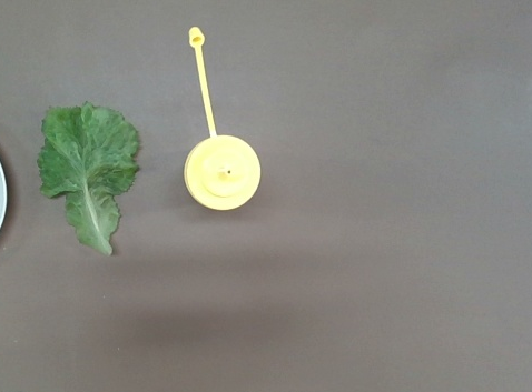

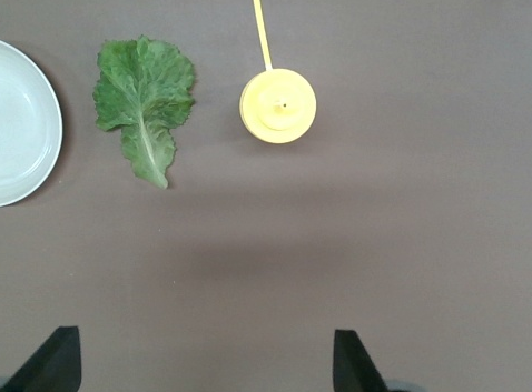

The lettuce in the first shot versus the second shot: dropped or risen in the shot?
Dropped
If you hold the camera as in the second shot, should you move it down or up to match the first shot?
Up
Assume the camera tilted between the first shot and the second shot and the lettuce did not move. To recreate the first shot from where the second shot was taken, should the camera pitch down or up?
Up
